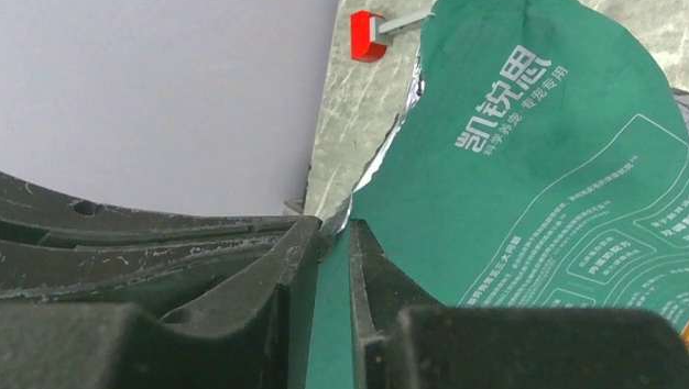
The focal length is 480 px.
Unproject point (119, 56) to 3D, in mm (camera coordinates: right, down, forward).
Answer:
(-283, -174, 592)

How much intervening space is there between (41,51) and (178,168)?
0.225 meters

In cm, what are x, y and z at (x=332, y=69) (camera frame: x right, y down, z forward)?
(-1.8, -19.4, 73.0)

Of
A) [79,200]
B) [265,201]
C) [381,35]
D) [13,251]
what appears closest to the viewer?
[13,251]

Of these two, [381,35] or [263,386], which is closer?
[263,386]

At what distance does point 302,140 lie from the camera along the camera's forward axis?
0.798 metres

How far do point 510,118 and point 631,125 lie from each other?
0.148 feet

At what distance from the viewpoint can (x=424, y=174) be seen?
0.529ft

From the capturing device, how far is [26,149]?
567mm

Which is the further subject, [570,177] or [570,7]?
[570,177]

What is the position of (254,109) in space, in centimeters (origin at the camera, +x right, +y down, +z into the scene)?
(-13.7, -13.1, 72.8)

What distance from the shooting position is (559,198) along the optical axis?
0.588ft

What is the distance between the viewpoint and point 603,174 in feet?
0.567

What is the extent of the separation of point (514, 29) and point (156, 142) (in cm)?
60.3

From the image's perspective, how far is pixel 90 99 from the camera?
1.932 ft

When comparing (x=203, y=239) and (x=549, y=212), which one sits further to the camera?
(x=549, y=212)

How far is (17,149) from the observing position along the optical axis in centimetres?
56.1

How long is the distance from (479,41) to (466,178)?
48 mm

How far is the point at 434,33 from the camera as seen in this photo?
0.135m

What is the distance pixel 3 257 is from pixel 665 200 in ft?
0.727

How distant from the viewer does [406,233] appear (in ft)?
0.560

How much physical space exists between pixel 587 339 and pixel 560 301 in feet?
0.655

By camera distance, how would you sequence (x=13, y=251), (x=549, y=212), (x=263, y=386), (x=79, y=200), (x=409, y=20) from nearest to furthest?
(x=263, y=386) < (x=13, y=251) < (x=79, y=200) < (x=549, y=212) < (x=409, y=20)
